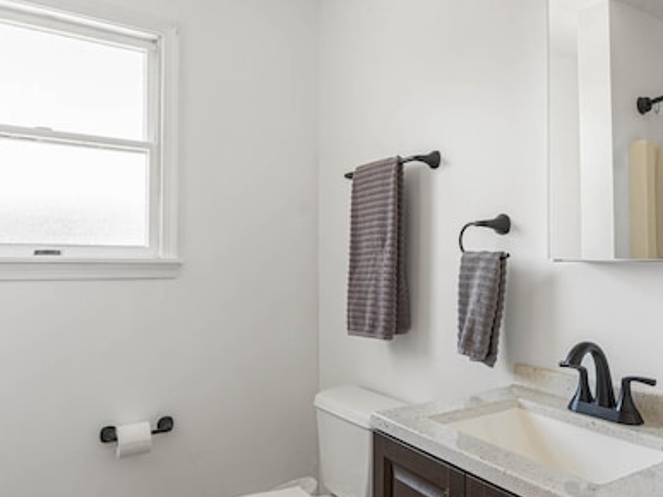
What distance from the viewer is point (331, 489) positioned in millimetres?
1832

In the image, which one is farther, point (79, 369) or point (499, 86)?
point (79, 369)

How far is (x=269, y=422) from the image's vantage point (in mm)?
2287

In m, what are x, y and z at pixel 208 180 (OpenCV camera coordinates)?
(-0.49, -0.26, 2.25)

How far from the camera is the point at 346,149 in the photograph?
89.8 inches

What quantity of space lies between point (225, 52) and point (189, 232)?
763 millimetres

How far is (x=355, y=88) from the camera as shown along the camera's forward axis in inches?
87.8

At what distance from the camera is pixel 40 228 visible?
2036 millimetres

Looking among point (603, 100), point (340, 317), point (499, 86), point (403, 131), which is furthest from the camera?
point (340, 317)

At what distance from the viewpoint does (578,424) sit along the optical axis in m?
1.11

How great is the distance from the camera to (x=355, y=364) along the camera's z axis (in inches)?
84.4

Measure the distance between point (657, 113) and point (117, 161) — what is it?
186 centimetres

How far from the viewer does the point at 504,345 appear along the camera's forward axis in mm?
1466

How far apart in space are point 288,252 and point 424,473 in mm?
1463

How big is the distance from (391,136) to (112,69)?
111cm

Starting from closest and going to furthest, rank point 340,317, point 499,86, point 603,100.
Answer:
1. point 603,100
2. point 499,86
3. point 340,317

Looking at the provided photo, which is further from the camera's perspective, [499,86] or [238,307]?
[238,307]

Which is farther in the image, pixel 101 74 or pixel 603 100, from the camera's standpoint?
pixel 101 74

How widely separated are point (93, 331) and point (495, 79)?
64.7 inches

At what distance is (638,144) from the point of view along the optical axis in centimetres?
114

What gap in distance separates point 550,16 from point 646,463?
110 cm

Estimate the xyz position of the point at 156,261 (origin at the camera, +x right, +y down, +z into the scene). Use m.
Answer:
(-0.65, 0.06, 2.11)

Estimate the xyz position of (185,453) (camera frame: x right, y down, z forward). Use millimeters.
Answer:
(-574, 825, 2127)
